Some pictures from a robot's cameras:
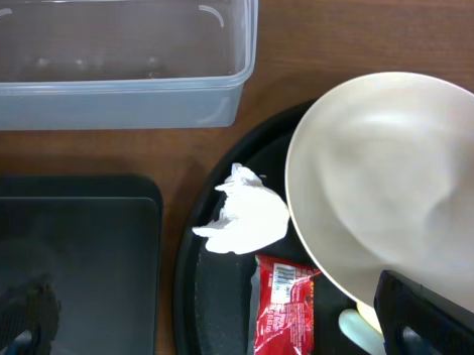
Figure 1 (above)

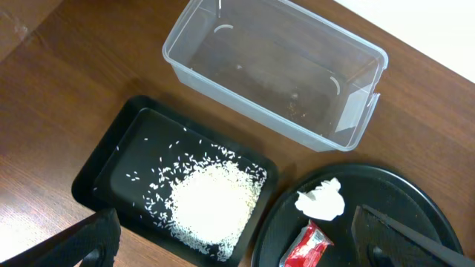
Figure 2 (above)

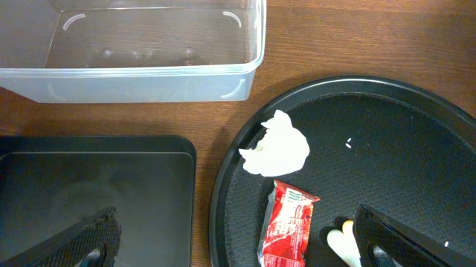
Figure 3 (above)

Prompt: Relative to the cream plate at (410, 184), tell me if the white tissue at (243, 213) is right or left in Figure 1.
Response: left

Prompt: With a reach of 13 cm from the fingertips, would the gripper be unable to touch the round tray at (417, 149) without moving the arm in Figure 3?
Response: yes

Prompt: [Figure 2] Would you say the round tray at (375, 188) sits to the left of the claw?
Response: no

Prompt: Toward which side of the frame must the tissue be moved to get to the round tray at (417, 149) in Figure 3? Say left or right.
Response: right

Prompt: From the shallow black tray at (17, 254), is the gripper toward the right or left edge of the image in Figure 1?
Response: right

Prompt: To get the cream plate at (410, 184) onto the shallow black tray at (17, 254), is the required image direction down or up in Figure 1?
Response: down

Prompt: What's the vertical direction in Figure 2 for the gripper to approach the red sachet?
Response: down

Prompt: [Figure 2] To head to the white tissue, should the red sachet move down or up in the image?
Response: up

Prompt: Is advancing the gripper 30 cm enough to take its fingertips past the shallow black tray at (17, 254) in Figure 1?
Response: yes

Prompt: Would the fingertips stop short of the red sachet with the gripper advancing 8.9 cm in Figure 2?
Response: yes

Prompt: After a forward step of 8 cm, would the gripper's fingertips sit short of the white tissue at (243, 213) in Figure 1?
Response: yes

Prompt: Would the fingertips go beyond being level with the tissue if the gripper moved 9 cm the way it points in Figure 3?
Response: no

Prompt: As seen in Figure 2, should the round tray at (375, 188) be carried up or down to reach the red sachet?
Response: down

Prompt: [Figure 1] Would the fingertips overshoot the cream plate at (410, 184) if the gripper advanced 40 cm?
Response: yes

